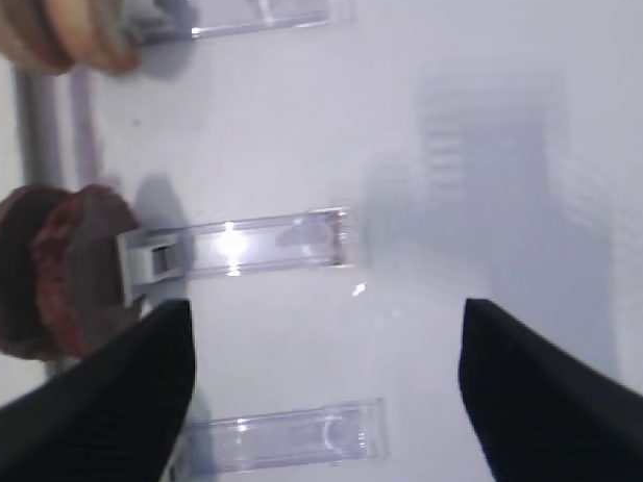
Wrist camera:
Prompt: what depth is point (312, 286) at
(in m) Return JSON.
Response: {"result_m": 0.323}

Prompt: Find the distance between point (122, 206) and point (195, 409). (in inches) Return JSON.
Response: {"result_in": 5.6}

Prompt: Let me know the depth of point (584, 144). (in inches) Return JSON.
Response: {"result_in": 11.8}

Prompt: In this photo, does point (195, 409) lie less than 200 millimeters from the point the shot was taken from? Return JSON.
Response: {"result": false}

